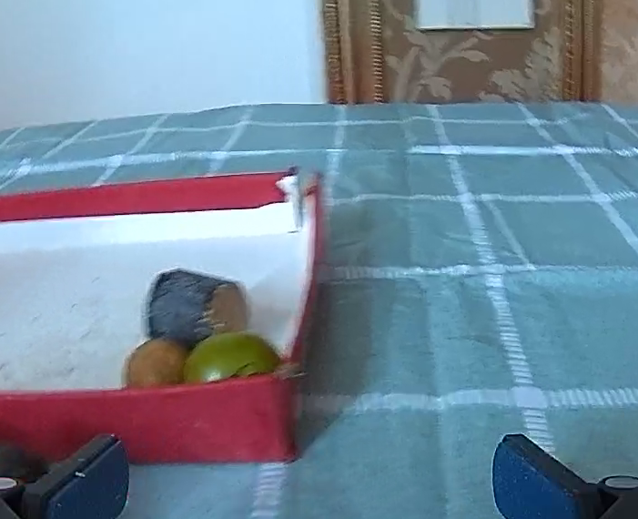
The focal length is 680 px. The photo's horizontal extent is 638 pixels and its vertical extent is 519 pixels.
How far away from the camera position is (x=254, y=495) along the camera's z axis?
0.202 meters

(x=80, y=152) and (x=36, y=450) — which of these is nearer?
(x=36, y=450)

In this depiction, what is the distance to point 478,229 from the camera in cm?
37.8

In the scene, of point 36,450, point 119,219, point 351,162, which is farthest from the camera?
point 351,162

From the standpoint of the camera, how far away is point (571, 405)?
0.762 ft

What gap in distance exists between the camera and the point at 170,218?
37.5cm

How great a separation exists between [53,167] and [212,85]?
1.410 ft

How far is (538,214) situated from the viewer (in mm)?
395

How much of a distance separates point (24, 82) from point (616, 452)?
0.906 m

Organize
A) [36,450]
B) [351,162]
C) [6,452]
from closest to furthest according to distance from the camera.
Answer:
[6,452] < [36,450] < [351,162]

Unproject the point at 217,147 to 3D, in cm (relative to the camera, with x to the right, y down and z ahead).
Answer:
(-8.4, -9.4, 56.2)

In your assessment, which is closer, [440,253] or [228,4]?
[440,253]

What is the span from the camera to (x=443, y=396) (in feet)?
0.797

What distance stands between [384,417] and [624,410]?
89 millimetres

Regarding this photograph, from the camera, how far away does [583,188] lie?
1.432ft

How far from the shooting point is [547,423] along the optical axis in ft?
0.733

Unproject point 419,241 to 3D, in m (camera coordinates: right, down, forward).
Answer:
(0.054, -0.010, 0.368)

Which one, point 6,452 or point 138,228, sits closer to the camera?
point 6,452

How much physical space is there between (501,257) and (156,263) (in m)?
0.181

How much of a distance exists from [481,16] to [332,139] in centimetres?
45.3

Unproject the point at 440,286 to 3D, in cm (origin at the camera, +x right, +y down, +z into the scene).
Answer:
(5.8, 1.3, 32.2)

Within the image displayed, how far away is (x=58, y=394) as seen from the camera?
0.652 ft

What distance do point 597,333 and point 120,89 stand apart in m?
0.803
